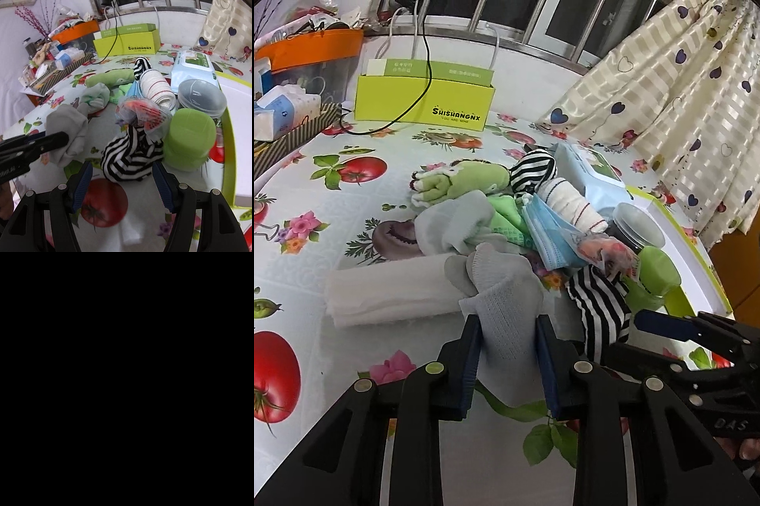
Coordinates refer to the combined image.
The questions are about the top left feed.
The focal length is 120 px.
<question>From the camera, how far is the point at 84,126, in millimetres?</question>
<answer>156mm.</answer>
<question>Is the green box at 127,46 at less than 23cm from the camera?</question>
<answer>No.</answer>
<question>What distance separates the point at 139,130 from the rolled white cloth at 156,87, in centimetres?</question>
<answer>7.5cm.</answer>
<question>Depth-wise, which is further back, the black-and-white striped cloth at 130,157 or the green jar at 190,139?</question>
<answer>The black-and-white striped cloth.</answer>
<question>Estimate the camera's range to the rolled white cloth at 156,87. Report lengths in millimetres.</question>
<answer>164mm.</answer>
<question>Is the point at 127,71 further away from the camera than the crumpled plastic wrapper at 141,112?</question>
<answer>Yes.</answer>
